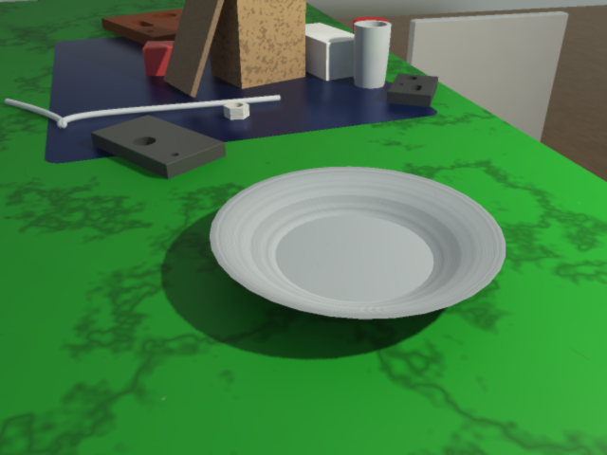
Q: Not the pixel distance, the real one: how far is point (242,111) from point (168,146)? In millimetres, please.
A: 99
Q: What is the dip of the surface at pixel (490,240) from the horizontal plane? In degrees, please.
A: 31
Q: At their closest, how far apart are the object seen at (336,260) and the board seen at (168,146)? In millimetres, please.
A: 82
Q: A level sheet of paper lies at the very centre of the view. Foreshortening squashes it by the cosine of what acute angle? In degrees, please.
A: 60
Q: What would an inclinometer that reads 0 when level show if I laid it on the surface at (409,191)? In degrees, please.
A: 31
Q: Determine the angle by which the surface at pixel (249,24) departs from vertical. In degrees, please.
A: 0
